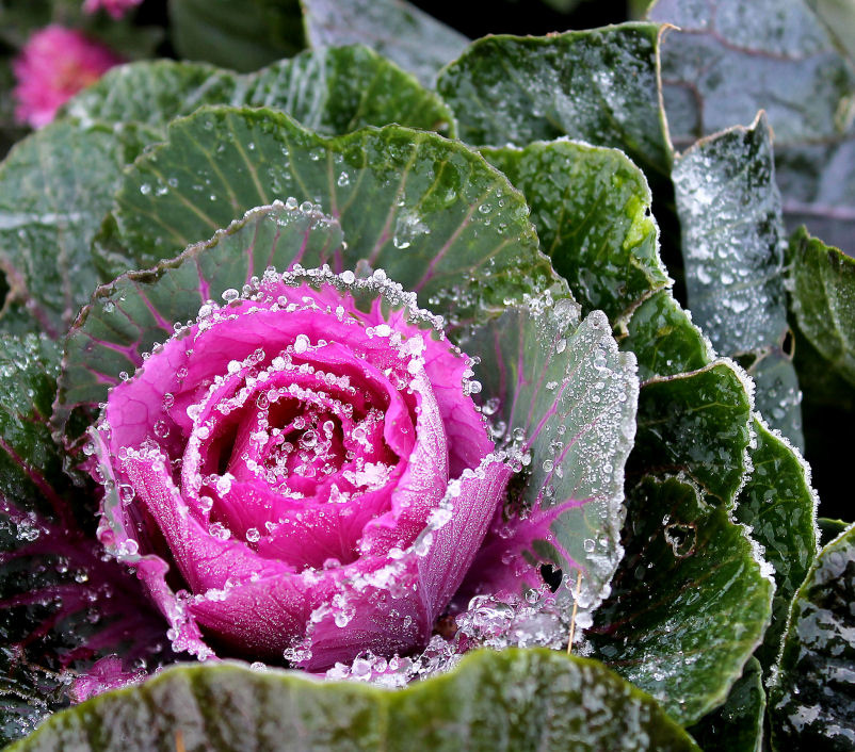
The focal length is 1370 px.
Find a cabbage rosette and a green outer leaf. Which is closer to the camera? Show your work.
Cabbage rosette: at (302, 471), depth ~ 30.9 cm
Green outer leaf: at (372, 713), depth ~ 26.2 cm
Compare the depths: 26.2 < 30.9
Closer to the camera: green outer leaf
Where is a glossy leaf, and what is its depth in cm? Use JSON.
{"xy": [351, 184], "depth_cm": 35.4}
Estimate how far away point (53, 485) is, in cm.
34.9
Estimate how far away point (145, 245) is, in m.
0.37
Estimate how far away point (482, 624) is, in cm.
31.5
